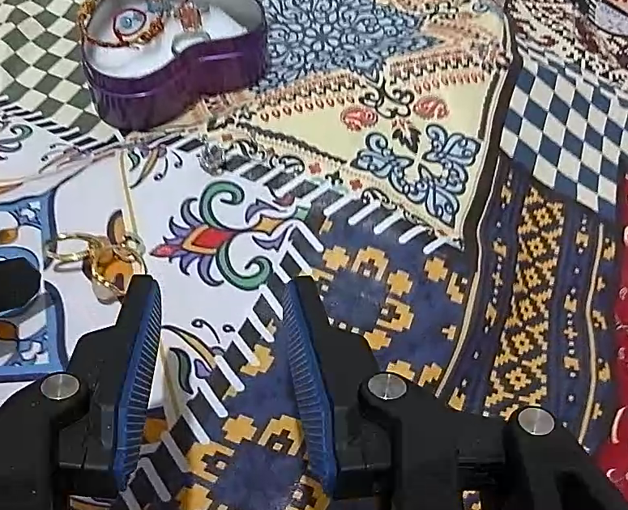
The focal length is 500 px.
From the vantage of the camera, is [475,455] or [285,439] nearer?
[475,455]

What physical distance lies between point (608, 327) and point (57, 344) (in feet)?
0.742

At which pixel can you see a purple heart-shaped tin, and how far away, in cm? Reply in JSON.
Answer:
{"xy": [178, 84], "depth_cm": 22.6}

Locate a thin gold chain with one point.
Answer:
(95,253)

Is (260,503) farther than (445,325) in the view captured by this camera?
No

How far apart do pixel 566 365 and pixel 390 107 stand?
139 millimetres

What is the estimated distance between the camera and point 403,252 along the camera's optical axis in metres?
0.183

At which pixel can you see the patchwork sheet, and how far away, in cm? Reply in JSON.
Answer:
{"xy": [474, 87], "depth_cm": 23.7}

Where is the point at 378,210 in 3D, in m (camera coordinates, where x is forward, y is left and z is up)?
(0.190, -0.025, 0.017)

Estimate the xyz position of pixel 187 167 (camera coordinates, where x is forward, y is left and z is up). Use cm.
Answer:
(19.3, 5.0, 3.5)

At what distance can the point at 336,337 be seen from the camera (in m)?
0.103

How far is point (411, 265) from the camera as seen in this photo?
18.1cm

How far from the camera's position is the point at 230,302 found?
0.541 ft

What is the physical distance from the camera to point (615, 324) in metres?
0.208

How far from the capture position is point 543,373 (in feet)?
0.585

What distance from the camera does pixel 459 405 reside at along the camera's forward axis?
0.160m

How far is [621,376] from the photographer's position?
7.32 inches

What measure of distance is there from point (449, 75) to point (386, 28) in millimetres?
73

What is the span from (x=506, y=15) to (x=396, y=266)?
0.239 metres

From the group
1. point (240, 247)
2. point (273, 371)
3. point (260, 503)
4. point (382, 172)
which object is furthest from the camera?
point (382, 172)
